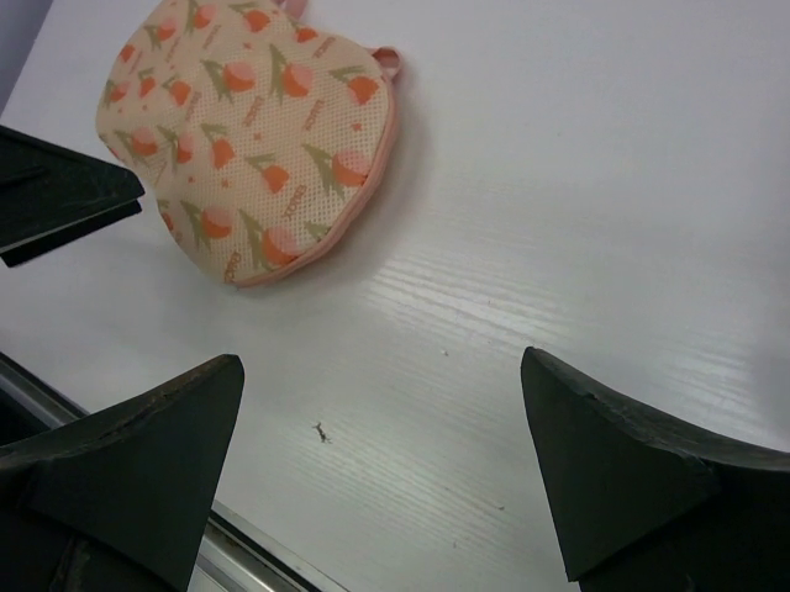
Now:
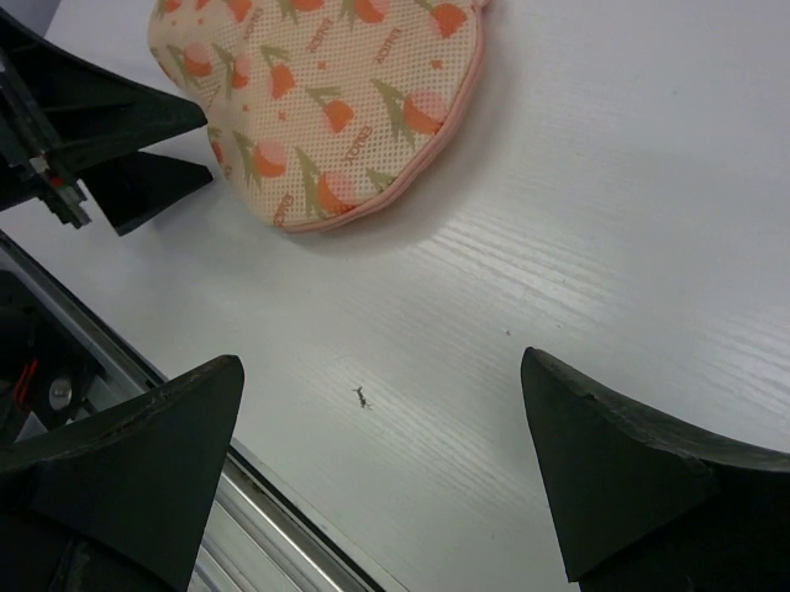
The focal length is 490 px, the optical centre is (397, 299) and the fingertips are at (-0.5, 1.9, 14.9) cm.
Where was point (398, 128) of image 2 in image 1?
[328, 184]
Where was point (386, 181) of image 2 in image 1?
[323, 231]
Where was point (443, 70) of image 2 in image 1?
[363, 132]
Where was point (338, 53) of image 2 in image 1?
[271, 125]
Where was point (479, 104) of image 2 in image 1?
[398, 158]
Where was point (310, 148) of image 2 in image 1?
[252, 209]
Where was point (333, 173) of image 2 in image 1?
[274, 229]
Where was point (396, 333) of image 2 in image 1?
[347, 368]
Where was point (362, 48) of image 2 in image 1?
[291, 119]
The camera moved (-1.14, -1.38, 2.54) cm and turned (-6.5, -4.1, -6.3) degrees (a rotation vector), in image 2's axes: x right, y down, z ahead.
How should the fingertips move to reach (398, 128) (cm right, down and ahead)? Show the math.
Same point in image 1: (328, 184)
Lens distortion: small
Without the rotation = (328, 184) rotated by (6.5, 4.1, 6.3) degrees = (378, 119)
Disparity in x = 378 - 398 = -20 px
Pixels from centre = 378 - 397 = -19 px
Depth = (focal length * move right - pixels from centre * move ahead) / disparity = (490 * (-1.14) - (-19) * 2.54) / (-20) = (-558.6 - (-48.26)) / (-20) = -510.34 / (-20) = 25.5 cm
Right of the camera = (x - centre x) * depth / focal length = (398 - 397) * 25.5 / 490 = 0.1 cm
Down from the camera = (y - centre y) * depth / focal length = (128 - 299) * 25.5 / 490 = -8.9 cm
From the fingertips = (right, down, depth) - fingertips = (0.1, -8.9, 25.5) - (-0.5, 1.9, 14.9) = (0.6, -10.8, 10.6) cm
Would the fingertips close on that exact spot? no
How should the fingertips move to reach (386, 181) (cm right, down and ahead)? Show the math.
Same point in image 1: (323, 231)
Lens distortion: small
Without the rotation = (323, 231) rotated by (6.5, 4.1, 6.3) degrees = (368, 168)
Disparity in x = 368 - 386 = -18 px
Pixels from centre = 368 - 397 = -29 px
Depth = (focal length * move right - pixels from centre * move ahead) / disparity = (490 * (-1.14) - (-29) * 2.54) / (-18) = (-558.6 - (-73.66)) / (-18) = -484.94 / (-18) = 26.9 cm
Right of the camera = (x - centre x) * depth / focal length = (386 - 397) * 26.9 / 490 = -0.6 cm
Down from the camera = (y - centre y) * depth / focal length = (181 - 299) * 26.9 / 490 = -6.5 cm
From the fingertips = (right, down, depth) - fingertips = (-0.6, -6.5, 26.9) - (-0.5, 1.9, 14.9) = (-0.1, -8.4, 12.0) cm
Would the fingertips close on that exact spot? no
